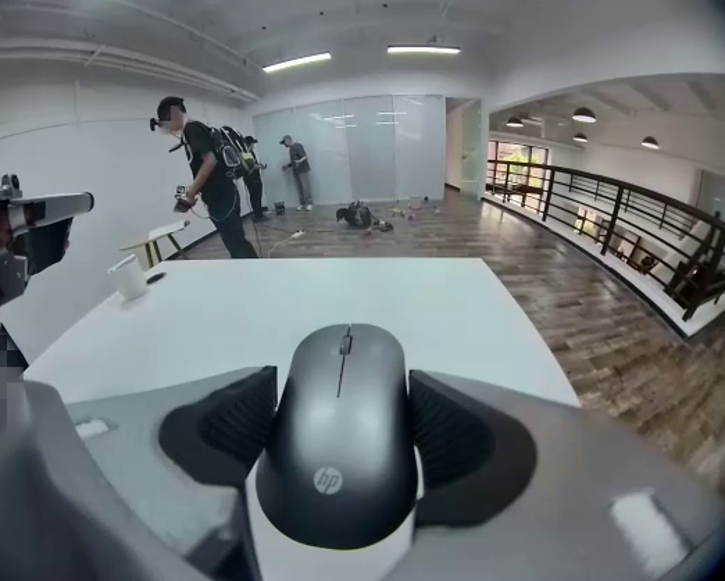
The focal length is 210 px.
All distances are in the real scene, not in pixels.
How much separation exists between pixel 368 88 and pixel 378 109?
0.469 metres

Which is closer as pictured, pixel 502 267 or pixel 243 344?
pixel 243 344

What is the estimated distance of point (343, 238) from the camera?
103.38 inches

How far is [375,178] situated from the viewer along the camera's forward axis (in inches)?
164.60

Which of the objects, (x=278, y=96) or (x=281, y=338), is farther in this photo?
(x=278, y=96)

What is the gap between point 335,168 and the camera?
4.079m

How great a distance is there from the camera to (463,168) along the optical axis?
4528 mm

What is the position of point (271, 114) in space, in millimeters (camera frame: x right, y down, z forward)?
(-1887, -3759, 3359)

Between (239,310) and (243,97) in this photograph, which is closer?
(239,310)

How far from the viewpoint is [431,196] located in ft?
14.218

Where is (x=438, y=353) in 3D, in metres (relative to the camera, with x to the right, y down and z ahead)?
(0.081, 0.067, 0.217)

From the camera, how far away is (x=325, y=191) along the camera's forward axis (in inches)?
171.82

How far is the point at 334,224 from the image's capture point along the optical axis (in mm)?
3144

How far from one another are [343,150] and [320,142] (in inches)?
21.35

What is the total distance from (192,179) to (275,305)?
375.5 centimetres

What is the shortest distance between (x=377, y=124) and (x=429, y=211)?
2163 millimetres

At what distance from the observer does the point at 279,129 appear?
356.8 centimetres
